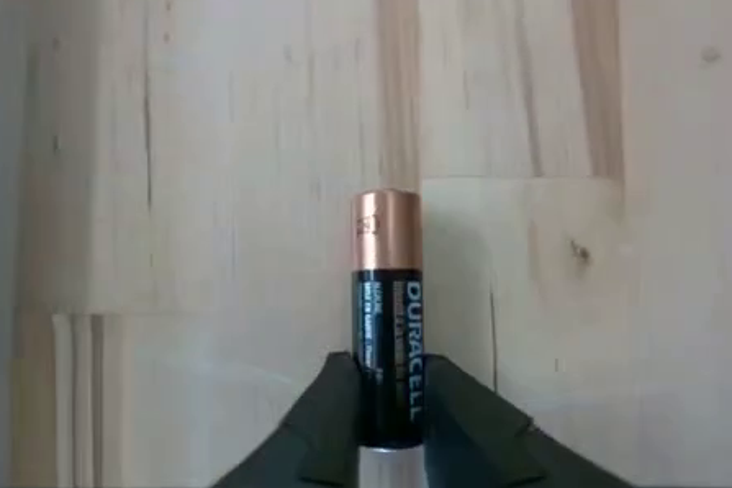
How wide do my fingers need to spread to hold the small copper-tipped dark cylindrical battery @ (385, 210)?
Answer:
11 mm
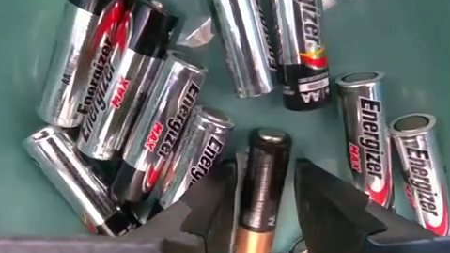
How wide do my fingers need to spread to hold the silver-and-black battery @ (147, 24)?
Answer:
14 mm
